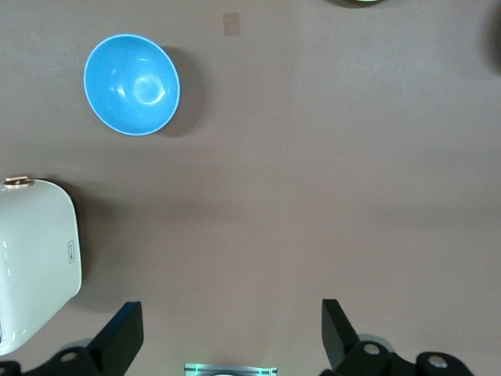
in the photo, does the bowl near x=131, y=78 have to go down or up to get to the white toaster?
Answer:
Down.
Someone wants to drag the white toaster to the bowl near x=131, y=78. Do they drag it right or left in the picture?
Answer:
Right.
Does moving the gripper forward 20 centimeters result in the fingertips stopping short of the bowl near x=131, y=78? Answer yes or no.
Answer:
Yes.
